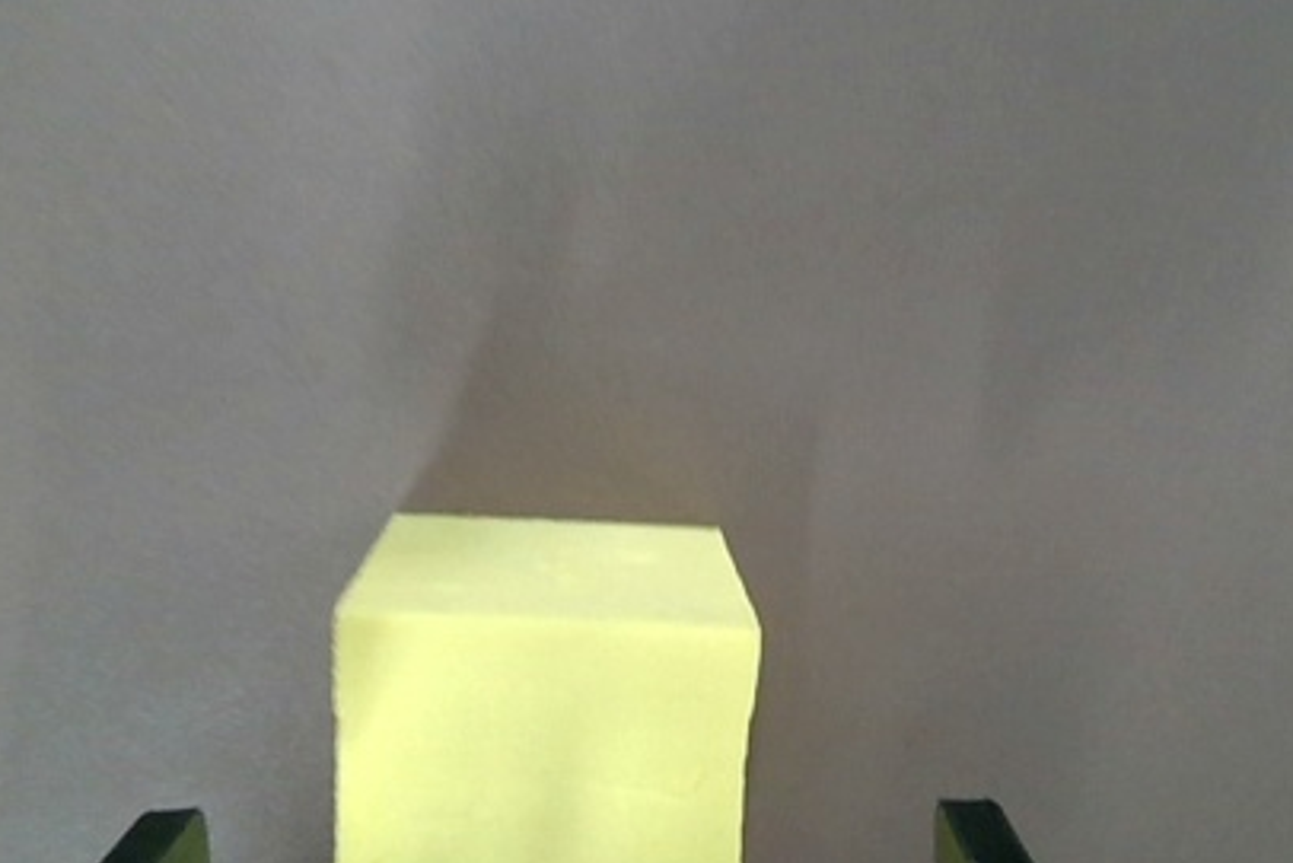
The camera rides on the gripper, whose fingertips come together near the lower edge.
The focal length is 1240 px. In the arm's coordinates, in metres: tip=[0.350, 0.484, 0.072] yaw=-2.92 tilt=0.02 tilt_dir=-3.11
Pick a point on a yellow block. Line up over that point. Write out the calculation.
Yellow block: pixel (542, 762)
Spot straight below the gripper: (575, 779)
Offset right in the picture ≈ -0.005 m
Offset up in the picture ≈ 0.002 m
Picture right, in the arm's axes = (cos(yaw), sin(yaw)) = (cos(-2.92), sin(-2.92)) = (-0.976, -0.220)
Picture up, in the arm's axes = (-sin(yaw), cos(yaw)) = (0.220, -0.976)
Move = offset right * picture right + offset up * picture up = -0.005 * (-0.976, -0.220) + 0.002 * (0.220, -0.976) = (0.005, -0.001) m
Goal = tip + move = (0.350, 0.484) + (0.005, -0.001) = (0.355, 0.483) m
Length of the move = sqrt(0.005^2 + (-0.001)^2) = 0.005 m
Lined up before the move (within 0.02 m)? 0.005 < 0.02, so yes
